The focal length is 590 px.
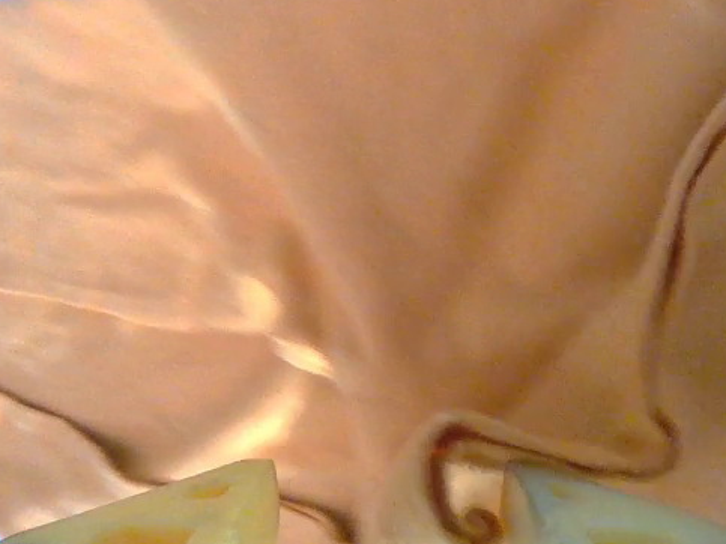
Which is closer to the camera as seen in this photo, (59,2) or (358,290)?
(358,290)

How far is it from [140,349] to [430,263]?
0.386 ft

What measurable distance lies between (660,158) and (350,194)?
67 mm

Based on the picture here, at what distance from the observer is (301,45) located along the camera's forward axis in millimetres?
138

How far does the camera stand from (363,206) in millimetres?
139

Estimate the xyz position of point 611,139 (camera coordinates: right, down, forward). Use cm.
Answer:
(4.5, -2.4, 10.6)

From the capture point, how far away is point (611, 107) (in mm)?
105

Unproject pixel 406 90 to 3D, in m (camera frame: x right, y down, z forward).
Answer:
(0.009, -0.039, 0.126)

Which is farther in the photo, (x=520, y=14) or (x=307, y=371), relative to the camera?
(x=307, y=371)

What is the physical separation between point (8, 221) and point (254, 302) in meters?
0.128

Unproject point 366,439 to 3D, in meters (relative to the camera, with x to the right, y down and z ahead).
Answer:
(0.001, 0.043, 0.153)

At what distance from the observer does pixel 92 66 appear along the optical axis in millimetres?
181

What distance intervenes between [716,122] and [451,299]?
0.061m

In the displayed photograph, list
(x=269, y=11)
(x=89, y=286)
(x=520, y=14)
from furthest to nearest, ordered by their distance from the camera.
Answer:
(x=89, y=286)
(x=269, y=11)
(x=520, y=14)

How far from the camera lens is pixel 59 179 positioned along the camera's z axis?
0.205 metres

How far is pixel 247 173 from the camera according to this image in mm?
157

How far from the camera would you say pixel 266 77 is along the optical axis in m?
0.146

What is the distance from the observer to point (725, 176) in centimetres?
9.7

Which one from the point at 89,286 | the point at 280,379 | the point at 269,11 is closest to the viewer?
the point at 269,11

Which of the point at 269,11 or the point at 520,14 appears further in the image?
the point at 269,11

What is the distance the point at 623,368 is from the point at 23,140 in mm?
208

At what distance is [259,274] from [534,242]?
3.05 inches

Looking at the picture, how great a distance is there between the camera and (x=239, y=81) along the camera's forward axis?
0.151 metres
